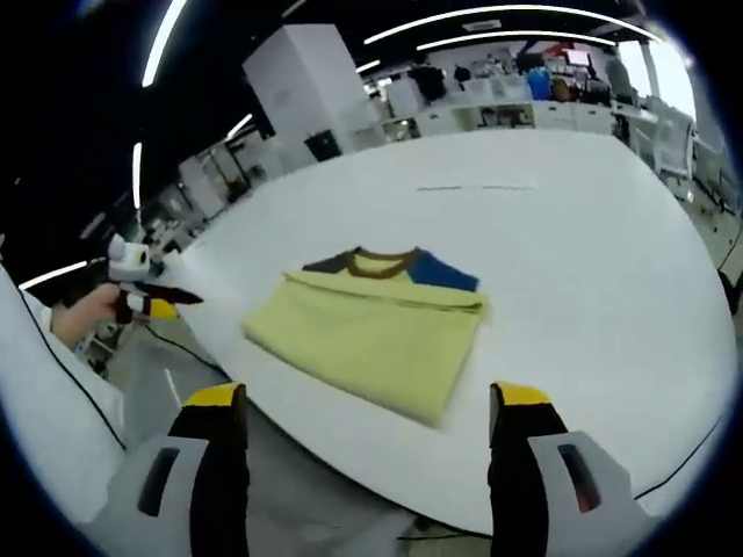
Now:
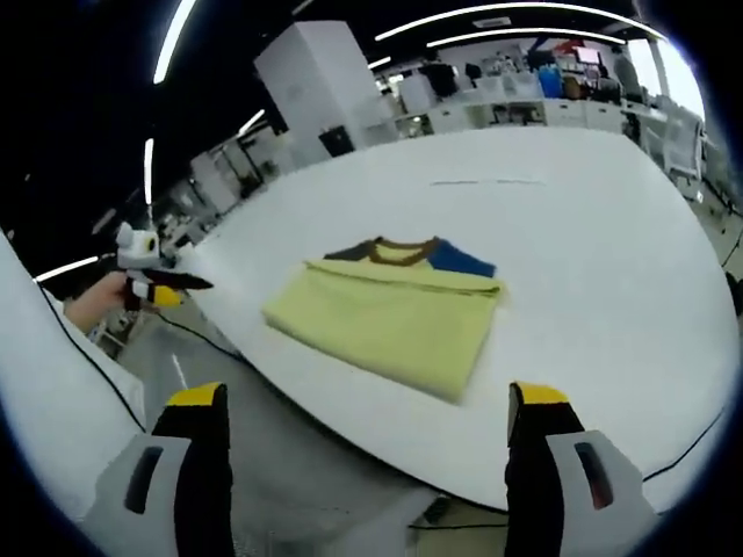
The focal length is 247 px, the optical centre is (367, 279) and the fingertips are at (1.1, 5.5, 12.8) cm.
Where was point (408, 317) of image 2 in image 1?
[386, 334]
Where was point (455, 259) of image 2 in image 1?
[436, 271]
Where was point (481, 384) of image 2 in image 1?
[462, 404]
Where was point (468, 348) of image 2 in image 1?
[448, 368]
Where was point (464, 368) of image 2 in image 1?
[445, 389]
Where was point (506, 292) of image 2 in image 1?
[489, 306]
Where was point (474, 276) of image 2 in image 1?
[455, 291]
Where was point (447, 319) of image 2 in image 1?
[427, 336]
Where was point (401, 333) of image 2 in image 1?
[378, 351]
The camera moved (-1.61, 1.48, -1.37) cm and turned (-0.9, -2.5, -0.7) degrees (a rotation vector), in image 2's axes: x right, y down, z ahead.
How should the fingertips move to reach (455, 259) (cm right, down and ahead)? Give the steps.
Same point in image 1: (436, 271)
Lens distortion: small
With the camera's turn undone = (436, 271) rotated by (0.9, 2.5, 0.7) degrees = (448, 268)
Disparity in y = 268 - 259 = 9 px, too small to triangulate
Estimated depth ≈ 34.7 cm
Right of the camera ≈ 13.0 cm
Down from the camera ≈ -2.9 cm
Offset = (right, down, depth) - fingertips = (13.0, -2.9, 34.7) - (1.1, 5.5, 12.8) = (11.9, -8.4, 21.9) cm
Would closing now pinch that exact spot? no
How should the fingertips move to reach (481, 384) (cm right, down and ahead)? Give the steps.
Same point in image 1: (462, 404)
Lens distortion: too large to triangulate
Estimated depth ≈ 20.9 cm
Right of the camera ≈ 11.2 cm
Down from the camera ≈ 10.4 cm
Offset = (right, down, depth) - fingertips = (11.2, 10.4, 20.9) - (1.1, 5.5, 12.8) = (10.1, 4.9, 8.1) cm
Would closing now pinch that exact spot? no
